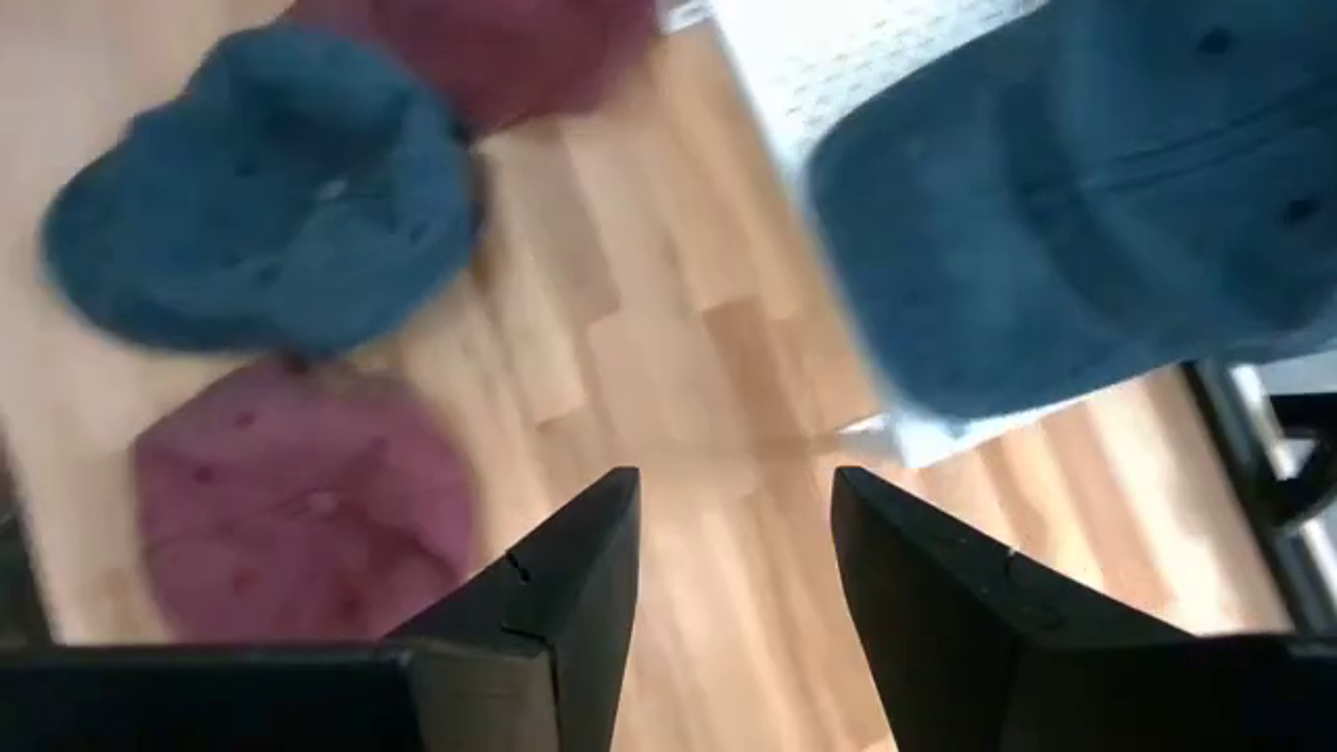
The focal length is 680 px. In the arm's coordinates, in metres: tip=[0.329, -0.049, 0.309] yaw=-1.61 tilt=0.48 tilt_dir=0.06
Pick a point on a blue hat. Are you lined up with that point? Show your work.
Blue hat: at (1087, 191)
Spot straight below the gripper: (724, 467)
Offset right in the image ≈ 0.131 m
Offset up in the image ≈ 0.104 m
Image right, in the arm's axes = (cos(yaw), sin(yaw)) = (cos(-1.61), sin(-1.61)) = (-0.039, -0.999)
Image up, in the arm's axes = (-sin(yaw), cos(yaw)) = (0.999, -0.039)
Move = offset right × image right + offset up × image up = 0.131 × (-0.039, -0.999) + 0.104 × (0.999, -0.039) = (0.099, -0.135) m
Goal = tip + move = (0.329, -0.049) + (0.099, -0.135) = (0.428, -0.184) m
Length of the move = √(0.099² + (-0.135)²) = 0.167 m
Lined up (within 0.02 m)? 0.167 ≥ 0.02, so no
